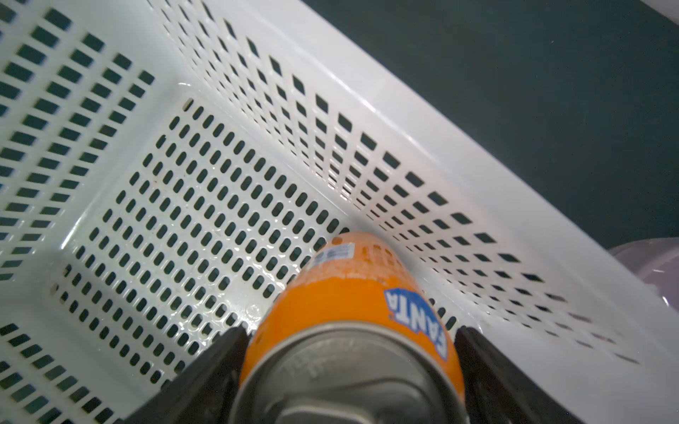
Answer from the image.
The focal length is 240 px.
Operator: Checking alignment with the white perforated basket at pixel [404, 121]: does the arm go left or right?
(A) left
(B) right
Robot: B
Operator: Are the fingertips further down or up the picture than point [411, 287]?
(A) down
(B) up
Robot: A
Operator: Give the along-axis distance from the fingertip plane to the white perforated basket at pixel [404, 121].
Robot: 9 mm
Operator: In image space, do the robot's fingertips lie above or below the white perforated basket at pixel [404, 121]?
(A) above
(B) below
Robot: B
